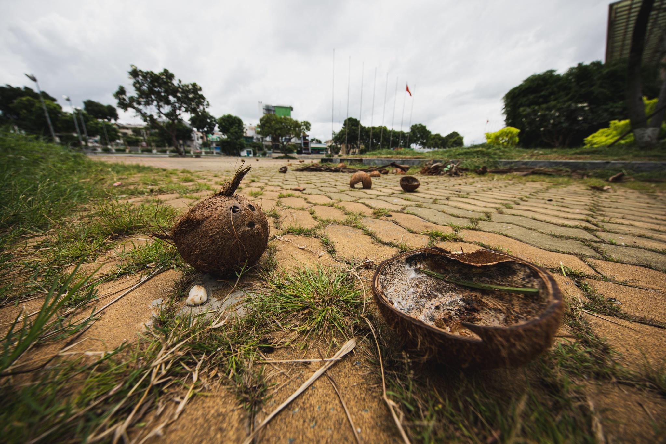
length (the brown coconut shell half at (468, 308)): 120 mm
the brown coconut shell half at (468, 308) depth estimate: 181 mm
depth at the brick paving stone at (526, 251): 283 mm
